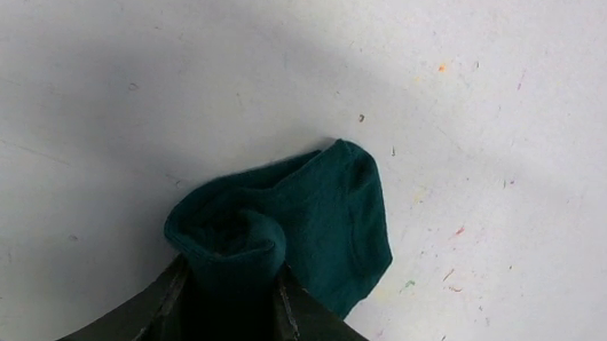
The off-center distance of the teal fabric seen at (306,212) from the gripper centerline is 25 mm to the right.
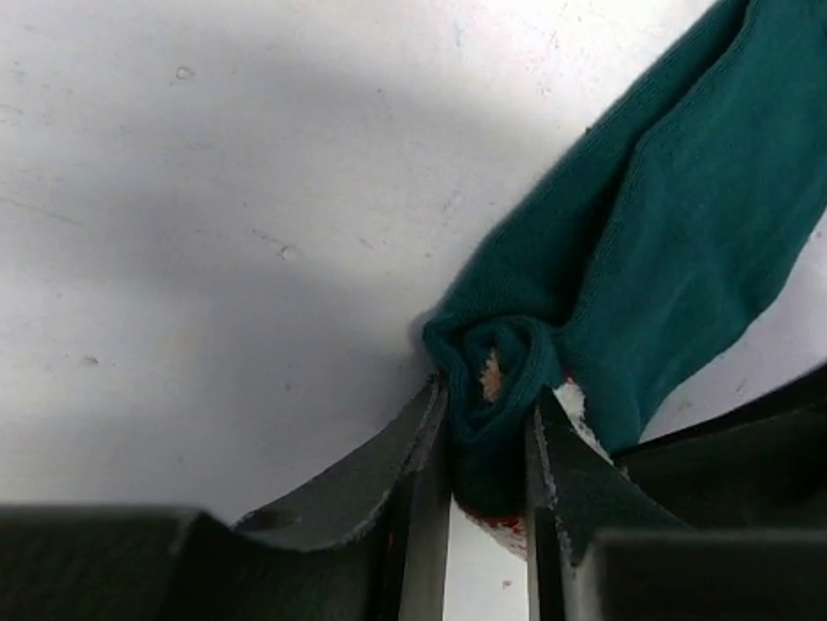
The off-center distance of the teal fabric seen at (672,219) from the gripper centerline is 45 mm to the right.
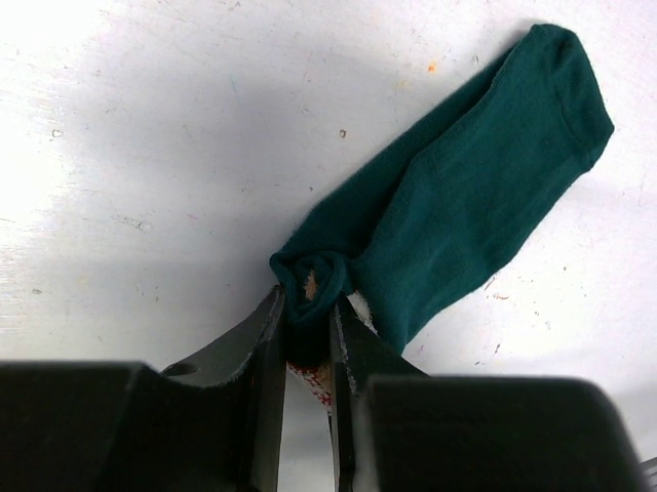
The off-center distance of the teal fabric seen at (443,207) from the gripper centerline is 55 mm to the right.
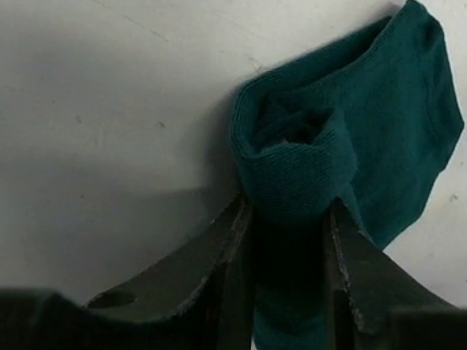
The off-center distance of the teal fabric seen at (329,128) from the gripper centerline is 10 mm to the right.
